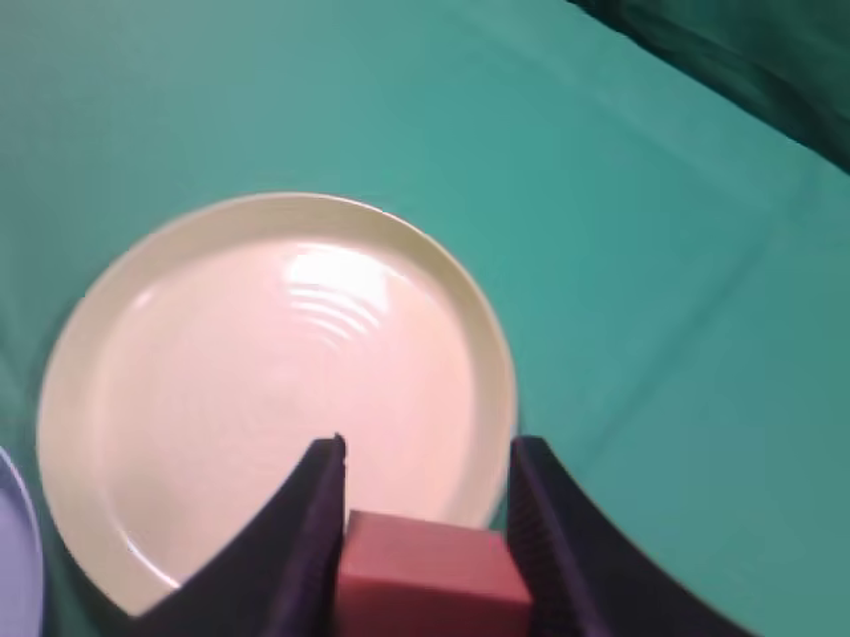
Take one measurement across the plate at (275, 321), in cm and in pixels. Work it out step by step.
Actual span ≈ 19.1 cm
Edges: (38, 444), (499, 326)
Span in pixels = √((499 - 38)² + (444 - 326)²) = 476 px
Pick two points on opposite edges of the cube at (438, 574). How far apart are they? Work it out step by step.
Actual span ≈ 2.5 cm
Edges: (338, 574), (518, 574)
Span in pixels = 518 - 338 = 180 px
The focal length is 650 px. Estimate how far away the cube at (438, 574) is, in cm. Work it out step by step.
Distance from the camera = focal length · actual span / span in pixels = 650 · 2.5 / 180 = 9.0 cm
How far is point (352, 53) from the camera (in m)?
0.406
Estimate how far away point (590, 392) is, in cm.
29.1
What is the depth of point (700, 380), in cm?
29.5
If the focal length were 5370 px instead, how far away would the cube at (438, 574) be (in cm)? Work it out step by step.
Distance from the camera = focal length · actual span / span in pixels = 5370 · 2.5 / 180 = 74.6 cm
